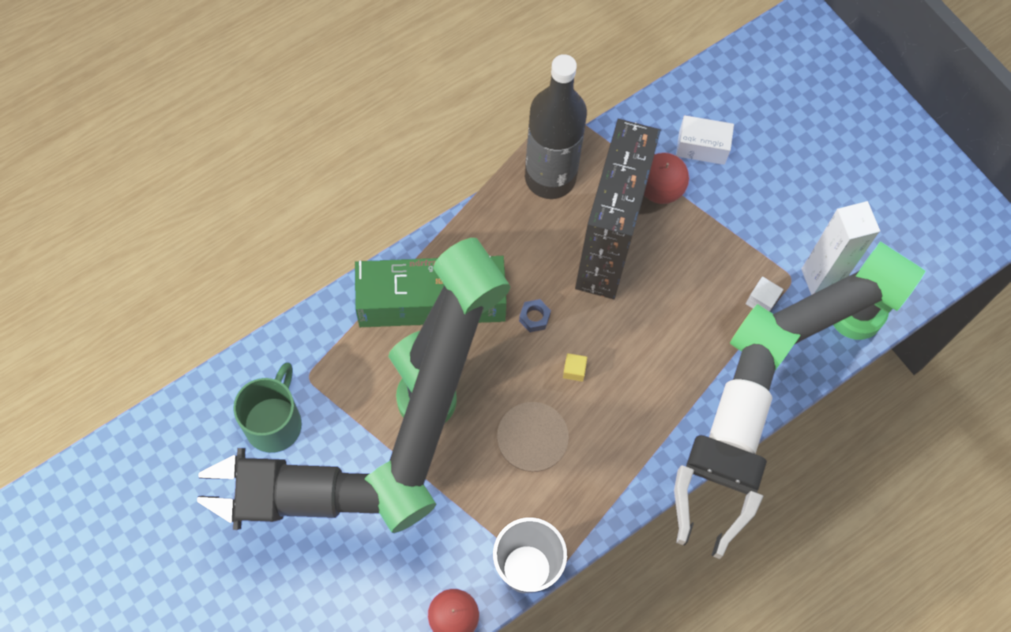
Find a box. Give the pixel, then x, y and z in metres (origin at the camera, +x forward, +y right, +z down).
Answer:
(704, 140), at (1.881, 0.286, -0.252)

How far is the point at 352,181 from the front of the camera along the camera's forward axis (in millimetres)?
2571

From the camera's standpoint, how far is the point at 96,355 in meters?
2.431

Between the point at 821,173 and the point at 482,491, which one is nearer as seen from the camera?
the point at 482,491

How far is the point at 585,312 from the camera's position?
1830 millimetres

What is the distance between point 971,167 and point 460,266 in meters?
0.894

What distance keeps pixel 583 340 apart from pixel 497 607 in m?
0.383

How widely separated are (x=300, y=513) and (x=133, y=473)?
0.348 metres

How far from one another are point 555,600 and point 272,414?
29.79 inches

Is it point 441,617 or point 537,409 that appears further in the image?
point 537,409

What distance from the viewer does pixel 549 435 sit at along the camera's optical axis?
1761mm

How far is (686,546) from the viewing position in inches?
91.79

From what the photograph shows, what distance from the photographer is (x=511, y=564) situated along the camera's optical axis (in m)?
1.699

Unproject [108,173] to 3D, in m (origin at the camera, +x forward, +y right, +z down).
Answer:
(2.565, -0.777, -0.279)

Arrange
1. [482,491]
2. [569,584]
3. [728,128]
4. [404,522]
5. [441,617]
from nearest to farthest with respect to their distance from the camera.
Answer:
1. [404,522]
2. [441,617]
3. [482,491]
4. [728,128]
5. [569,584]

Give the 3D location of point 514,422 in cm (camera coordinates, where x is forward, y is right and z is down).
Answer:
(176.7, 1.2, 14.3)

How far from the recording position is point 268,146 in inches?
102.14

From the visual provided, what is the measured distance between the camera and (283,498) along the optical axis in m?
1.493
